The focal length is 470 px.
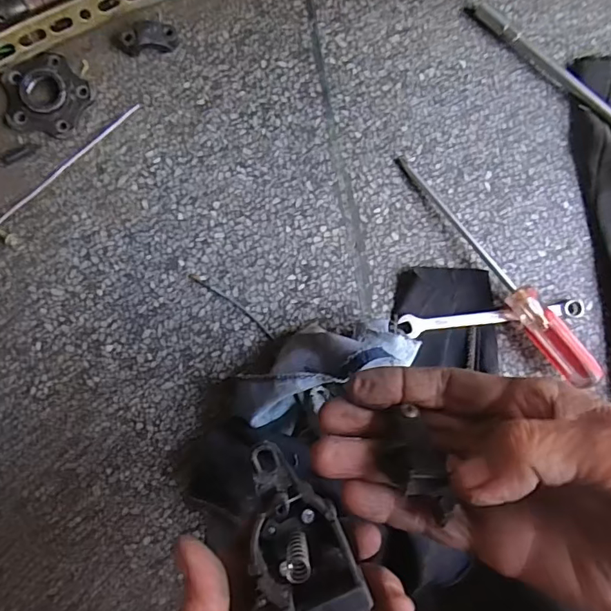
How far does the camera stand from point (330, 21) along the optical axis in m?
0.400

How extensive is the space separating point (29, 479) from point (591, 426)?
0.391m

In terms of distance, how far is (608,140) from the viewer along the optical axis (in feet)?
1.302

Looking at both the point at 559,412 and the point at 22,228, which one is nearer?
the point at 559,412

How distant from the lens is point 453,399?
20.1cm

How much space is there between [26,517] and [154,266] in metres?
0.221

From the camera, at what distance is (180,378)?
0.381 m

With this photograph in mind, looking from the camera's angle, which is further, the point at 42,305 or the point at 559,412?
the point at 42,305

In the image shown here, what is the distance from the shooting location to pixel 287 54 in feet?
1.302

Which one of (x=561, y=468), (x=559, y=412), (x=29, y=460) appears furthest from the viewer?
(x=29, y=460)

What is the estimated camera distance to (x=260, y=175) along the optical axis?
392mm

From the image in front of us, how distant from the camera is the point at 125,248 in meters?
0.383

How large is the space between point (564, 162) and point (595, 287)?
0.365ft

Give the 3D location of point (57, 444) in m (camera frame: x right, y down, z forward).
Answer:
(-0.195, 0.109, 0.371)

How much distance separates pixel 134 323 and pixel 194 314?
0.048 meters

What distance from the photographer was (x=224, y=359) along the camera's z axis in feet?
1.257

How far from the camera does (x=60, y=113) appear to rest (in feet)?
1.243

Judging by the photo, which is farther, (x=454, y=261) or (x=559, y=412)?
(x=454, y=261)

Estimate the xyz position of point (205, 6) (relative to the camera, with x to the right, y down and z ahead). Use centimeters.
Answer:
(-8.3, -25.0, 39.4)

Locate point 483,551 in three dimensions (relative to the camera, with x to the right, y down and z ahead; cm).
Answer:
(6.8, 9.4, 18.1)

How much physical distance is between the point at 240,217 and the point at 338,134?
0.355ft

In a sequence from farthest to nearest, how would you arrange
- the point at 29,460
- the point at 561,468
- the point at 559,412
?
the point at 29,460
the point at 559,412
the point at 561,468

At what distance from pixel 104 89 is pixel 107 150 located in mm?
50
